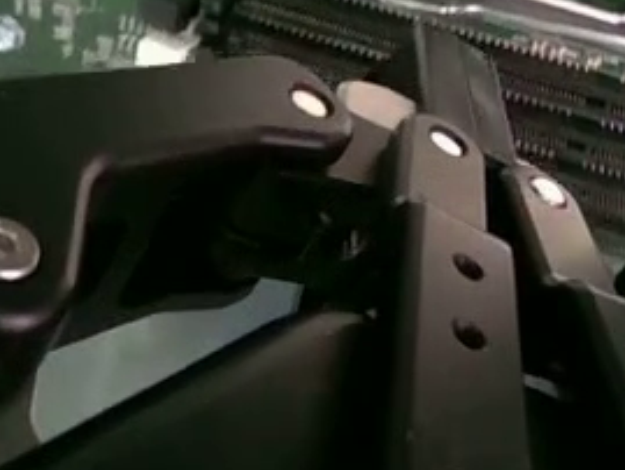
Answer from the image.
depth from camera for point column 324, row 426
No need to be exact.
0.08m

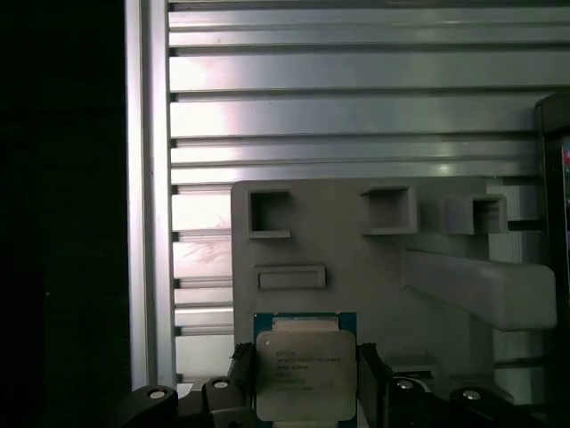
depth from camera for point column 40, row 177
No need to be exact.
1.13m

